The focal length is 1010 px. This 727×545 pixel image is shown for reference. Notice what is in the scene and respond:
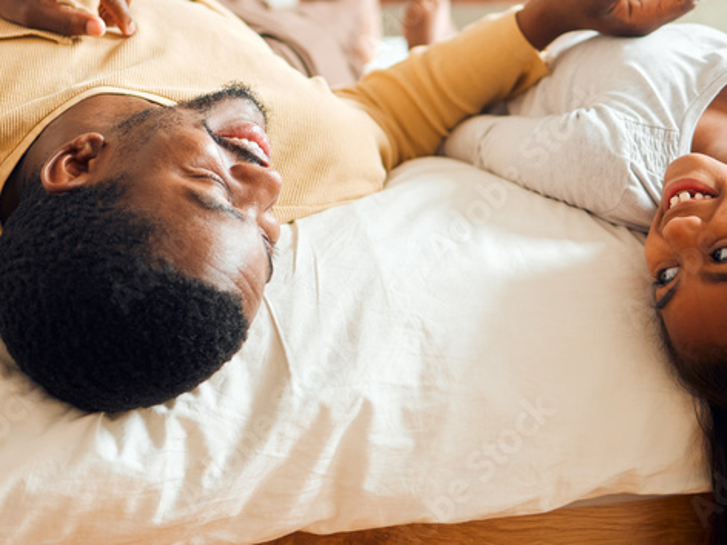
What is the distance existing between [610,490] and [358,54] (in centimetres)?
113

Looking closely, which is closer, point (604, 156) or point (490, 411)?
point (490, 411)

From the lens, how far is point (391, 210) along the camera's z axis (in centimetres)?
91

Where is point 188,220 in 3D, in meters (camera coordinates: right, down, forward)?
(-0.13, -0.04, 0.74)

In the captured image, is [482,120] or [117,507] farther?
[482,120]

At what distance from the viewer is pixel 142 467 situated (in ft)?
2.31

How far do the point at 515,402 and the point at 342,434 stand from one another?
134mm

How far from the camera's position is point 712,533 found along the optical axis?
0.84m

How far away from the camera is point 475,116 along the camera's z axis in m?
1.25

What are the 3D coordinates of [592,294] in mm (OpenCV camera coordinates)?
(185, 17, 820)

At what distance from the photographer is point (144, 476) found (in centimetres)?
70

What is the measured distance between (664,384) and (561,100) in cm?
41

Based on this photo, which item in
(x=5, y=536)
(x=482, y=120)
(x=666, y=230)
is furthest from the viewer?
(x=482, y=120)

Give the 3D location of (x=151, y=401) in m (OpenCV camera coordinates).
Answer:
(-0.15, 0.09, 0.72)

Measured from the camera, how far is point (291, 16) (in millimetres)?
1667

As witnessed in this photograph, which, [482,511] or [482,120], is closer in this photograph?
[482,511]

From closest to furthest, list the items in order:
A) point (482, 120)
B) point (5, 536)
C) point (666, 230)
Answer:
point (5, 536), point (666, 230), point (482, 120)

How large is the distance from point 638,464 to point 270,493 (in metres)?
0.29

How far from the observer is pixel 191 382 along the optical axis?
72 cm

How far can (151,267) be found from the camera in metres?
0.71

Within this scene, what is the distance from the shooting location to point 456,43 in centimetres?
123

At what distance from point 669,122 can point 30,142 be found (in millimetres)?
598

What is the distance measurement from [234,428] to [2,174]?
0.34 meters
